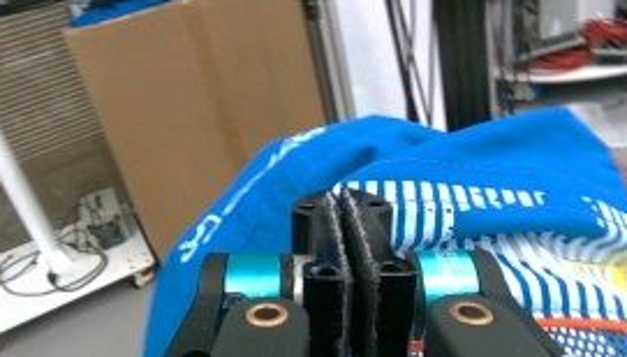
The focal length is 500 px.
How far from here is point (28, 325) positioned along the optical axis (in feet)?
5.454

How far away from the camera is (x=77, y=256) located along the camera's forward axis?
1.864 m

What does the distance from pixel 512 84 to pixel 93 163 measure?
6.691ft

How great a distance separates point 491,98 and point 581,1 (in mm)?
1766

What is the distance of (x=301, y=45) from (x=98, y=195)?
104.9 centimetres

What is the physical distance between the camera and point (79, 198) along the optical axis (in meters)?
2.048

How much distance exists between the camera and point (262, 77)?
1712mm

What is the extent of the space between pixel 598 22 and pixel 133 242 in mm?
2375

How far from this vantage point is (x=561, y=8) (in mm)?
2681

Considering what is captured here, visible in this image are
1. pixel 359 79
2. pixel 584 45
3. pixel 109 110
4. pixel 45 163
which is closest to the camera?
pixel 109 110

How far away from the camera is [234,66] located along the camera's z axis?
1655 mm

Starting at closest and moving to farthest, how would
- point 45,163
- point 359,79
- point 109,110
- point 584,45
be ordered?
1. point 109,110
2. point 359,79
3. point 45,163
4. point 584,45

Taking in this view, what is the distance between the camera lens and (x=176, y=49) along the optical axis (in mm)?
1552

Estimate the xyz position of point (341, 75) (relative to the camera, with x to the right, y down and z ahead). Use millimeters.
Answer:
(93, -356, 1792)

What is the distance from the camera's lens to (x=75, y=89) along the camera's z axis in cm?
191.6

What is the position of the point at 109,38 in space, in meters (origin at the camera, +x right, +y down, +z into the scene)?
(-0.589, -0.403, 1.449)

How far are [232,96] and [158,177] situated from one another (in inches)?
14.25

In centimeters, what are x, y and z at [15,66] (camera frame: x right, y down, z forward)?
(-108.6, -40.8, 179.3)

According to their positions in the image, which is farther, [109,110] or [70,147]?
[70,147]

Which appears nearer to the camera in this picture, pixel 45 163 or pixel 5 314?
pixel 5 314

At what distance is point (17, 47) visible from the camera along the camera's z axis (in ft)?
5.840

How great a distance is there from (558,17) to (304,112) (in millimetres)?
1664
